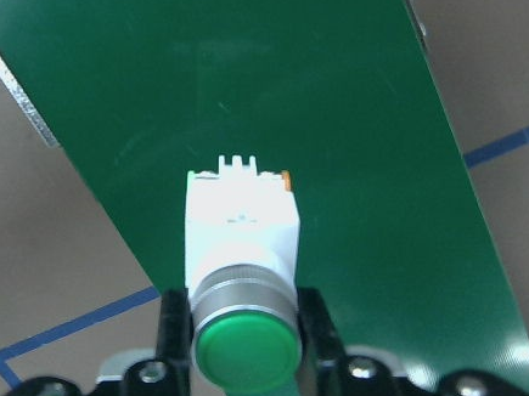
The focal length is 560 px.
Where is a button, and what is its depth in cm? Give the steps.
Position in the image: (242, 254)
Opposite edges: (185, 275), (294, 273)
Size in the image = √((294 - 185)² + (275 - 273)²) = 109 px
Real size ≈ 2.9 cm
Depth = focal length · real size / size in the image = 560 · 2.9 / 109 = 14.9 cm
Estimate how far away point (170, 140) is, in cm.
23.5
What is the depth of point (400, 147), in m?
0.235
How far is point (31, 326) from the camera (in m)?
0.366
